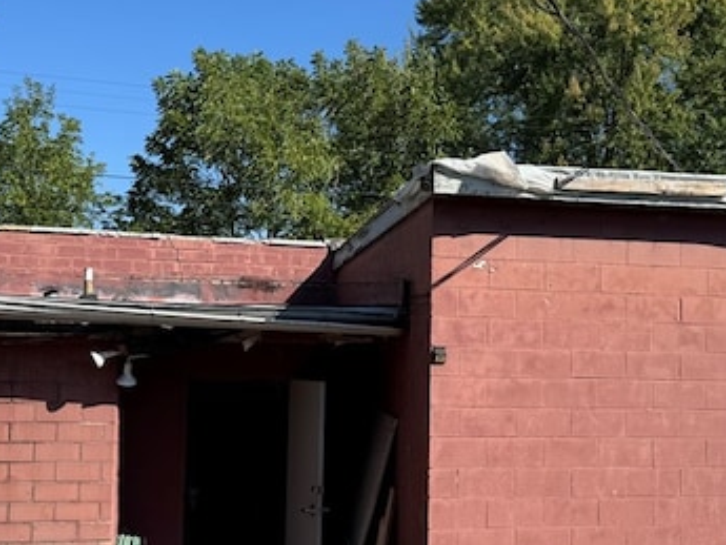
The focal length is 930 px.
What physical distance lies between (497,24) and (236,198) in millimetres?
10255

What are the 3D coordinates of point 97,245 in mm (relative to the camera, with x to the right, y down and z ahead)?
(-2878, -287, 10382)

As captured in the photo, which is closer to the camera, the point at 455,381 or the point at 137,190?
the point at 455,381

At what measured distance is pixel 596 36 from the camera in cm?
2457

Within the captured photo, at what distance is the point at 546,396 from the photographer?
20.2 ft

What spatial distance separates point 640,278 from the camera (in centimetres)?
635

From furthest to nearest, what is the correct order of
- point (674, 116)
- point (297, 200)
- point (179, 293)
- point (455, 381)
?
point (674, 116)
point (297, 200)
point (179, 293)
point (455, 381)

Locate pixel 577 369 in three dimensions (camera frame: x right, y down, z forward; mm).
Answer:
(1450, 653, 6217)

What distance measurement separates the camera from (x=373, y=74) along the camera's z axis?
25.5 metres

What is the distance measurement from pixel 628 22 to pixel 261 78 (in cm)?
942

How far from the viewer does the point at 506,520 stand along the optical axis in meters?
5.99

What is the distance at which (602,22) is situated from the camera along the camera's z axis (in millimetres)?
24466

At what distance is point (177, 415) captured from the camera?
8.83 m

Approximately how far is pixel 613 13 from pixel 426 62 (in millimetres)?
5833

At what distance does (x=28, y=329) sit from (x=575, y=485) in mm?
4110

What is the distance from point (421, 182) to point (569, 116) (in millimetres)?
20076

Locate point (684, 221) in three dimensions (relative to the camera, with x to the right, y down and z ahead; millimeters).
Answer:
(2243, -351, 6440)

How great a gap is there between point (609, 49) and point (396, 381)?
19.7 m

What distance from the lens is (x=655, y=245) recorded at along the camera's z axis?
639 centimetres

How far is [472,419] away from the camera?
6034 millimetres

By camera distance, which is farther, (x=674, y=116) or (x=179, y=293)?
(x=674, y=116)

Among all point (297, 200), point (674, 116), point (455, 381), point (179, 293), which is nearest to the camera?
point (455, 381)

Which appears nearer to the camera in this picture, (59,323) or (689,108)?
(59,323)
